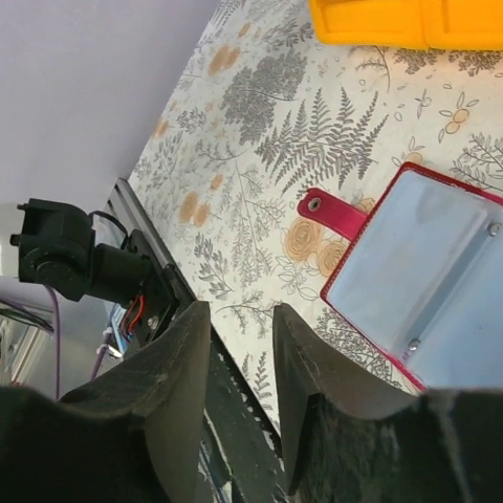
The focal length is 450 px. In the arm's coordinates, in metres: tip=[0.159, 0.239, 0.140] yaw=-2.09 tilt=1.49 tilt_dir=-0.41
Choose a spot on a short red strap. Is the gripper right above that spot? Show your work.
Short red strap: pixel (323, 209)
Where the gripper would land: (458, 384)
Gap right in the image: about -0.055 m
Gap up in the image: about 0.132 m
Image right, in the arm's axes = (cos(yaw), sin(yaw)) = (cos(-2.09), sin(-2.09)) = (-0.496, -0.868)
Image up, in the arm's axes = (-sin(yaw), cos(yaw)) = (0.868, -0.496)
Move = gap right * image right + gap up * image up = -0.055 * (-0.496, -0.868) + 0.132 * (0.868, -0.496) = (0.142, -0.018) m
Goal = tip + move = (0.159, 0.239) + (0.142, -0.018) = (0.301, 0.221) m
Distance to move = sqrt(0.142^2 + (-0.018)^2) = 0.143 m
Lined up (within 0.02 m)? 0.143 >= 0.02, so no
